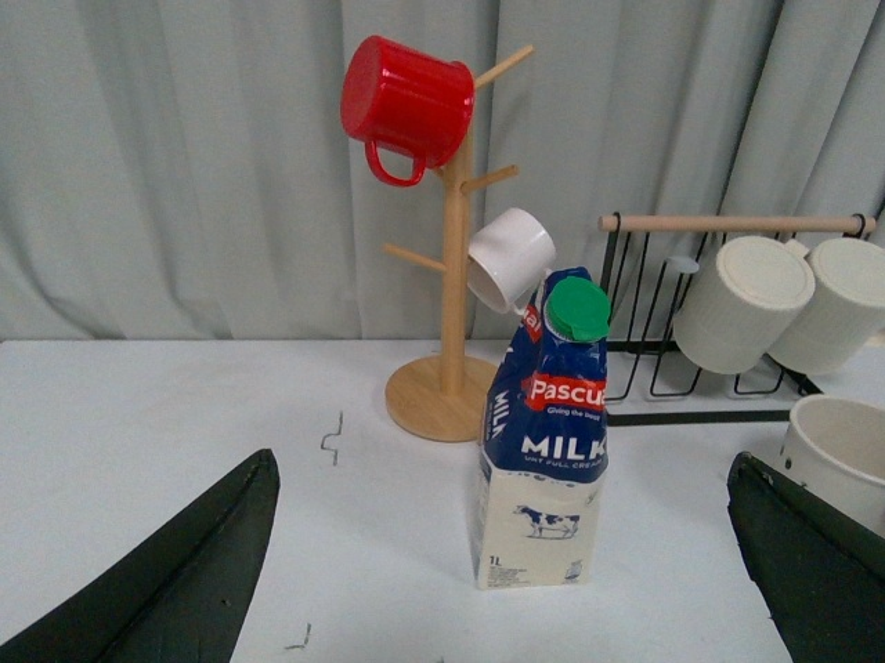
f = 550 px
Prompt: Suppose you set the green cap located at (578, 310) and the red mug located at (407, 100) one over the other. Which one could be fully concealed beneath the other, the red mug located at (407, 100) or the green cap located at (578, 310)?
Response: The green cap.

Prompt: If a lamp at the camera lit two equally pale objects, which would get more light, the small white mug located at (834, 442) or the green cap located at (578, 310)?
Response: The green cap.

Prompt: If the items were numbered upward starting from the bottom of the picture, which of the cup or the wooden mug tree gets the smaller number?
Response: The wooden mug tree.

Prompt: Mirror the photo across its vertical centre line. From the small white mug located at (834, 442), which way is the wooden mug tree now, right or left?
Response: Right.

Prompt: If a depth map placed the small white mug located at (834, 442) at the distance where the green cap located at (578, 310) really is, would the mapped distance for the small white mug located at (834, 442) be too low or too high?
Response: Too low.

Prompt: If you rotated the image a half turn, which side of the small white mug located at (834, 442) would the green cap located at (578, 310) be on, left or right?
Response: Right.

